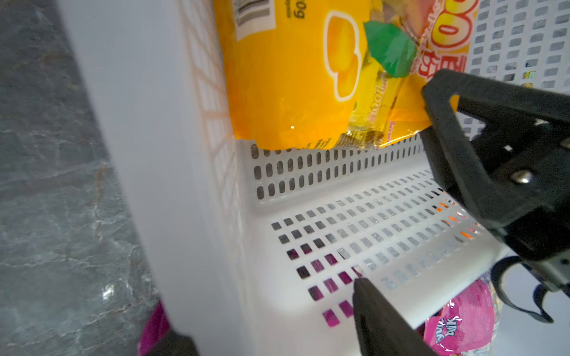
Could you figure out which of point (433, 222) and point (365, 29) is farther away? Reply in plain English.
Looking at point (433, 222) and point (365, 29), the one further back is point (433, 222).
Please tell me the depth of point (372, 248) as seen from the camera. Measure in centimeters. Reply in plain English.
Point (372, 248) lies at roughly 14.0 cm from the camera.
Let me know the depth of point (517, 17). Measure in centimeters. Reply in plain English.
The picture puts point (517, 17) at a depth of 21.1 cm.
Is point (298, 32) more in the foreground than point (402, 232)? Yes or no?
yes
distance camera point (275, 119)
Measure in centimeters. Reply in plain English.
Point (275, 119) is at a depth of 9.5 cm.
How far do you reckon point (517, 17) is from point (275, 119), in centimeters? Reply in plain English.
Measured in 3D, the distance from point (517, 17) to point (275, 119) is 30.4 cm.
